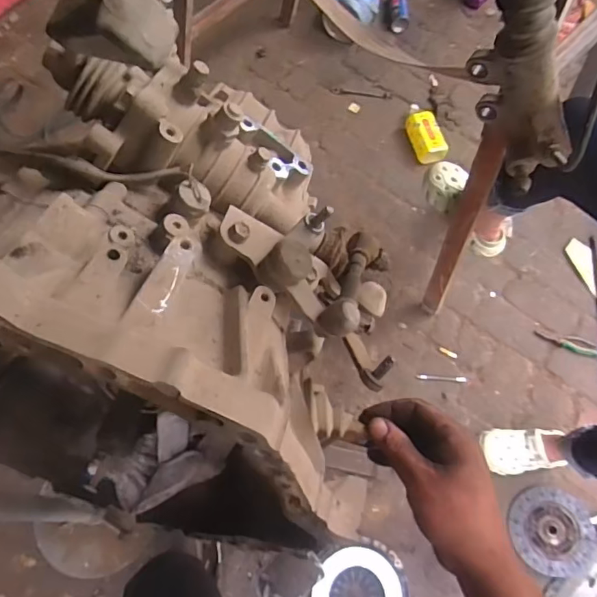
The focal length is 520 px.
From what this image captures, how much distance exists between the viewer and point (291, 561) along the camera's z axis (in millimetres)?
931

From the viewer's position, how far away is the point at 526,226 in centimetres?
152.0

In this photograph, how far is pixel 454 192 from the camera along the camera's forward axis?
1191 mm

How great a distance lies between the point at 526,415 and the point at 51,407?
124.2 cm

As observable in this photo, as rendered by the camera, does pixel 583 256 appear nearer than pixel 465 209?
No

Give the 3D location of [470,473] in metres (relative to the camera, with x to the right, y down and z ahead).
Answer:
(0.133, 0.136, 0.401)

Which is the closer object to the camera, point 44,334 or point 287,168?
point 44,334

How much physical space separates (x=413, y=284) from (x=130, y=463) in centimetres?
111.0

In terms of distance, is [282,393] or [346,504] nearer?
[282,393]

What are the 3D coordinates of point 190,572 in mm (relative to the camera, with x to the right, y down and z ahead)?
(-134, 339, 640)

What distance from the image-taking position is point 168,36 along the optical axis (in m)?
0.320

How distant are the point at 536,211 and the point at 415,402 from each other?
4.178 feet

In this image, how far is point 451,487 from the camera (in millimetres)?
395

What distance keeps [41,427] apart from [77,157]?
259 mm

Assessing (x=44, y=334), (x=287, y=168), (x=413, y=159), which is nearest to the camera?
(x=44, y=334)

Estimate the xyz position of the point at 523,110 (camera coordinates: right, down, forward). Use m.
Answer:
(0.132, -0.111, 0.303)

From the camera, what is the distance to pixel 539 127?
30.3cm

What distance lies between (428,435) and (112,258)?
28.6 centimetres

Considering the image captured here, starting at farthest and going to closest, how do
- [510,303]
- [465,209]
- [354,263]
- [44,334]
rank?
1. [510,303]
2. [465,209]
3. [354,263]
4. [44,334]

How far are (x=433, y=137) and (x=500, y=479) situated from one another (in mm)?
967

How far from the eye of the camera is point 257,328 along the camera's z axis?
34.7 cm

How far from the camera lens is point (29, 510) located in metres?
1.211

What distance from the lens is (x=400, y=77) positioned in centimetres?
162.3
